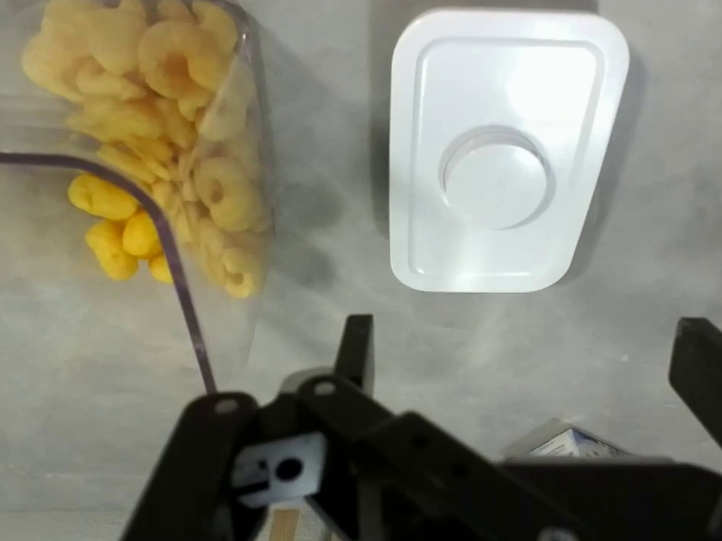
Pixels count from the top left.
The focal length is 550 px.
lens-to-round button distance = 0.269 m
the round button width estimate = 0.050 m
